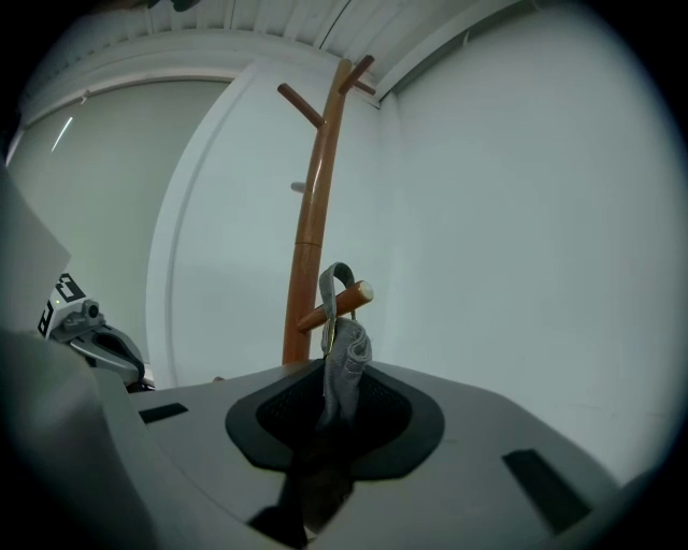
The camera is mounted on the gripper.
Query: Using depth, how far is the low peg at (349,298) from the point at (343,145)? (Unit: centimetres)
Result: 93.2 cm
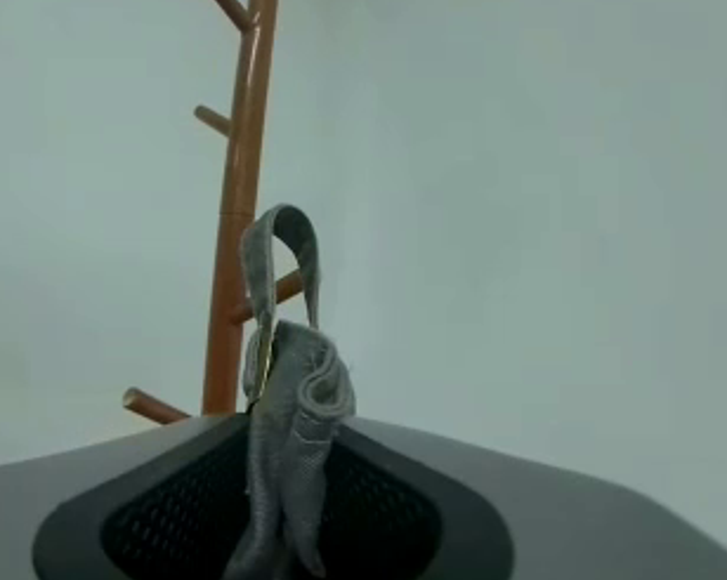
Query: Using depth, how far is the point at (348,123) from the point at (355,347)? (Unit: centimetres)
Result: 58.5 cm
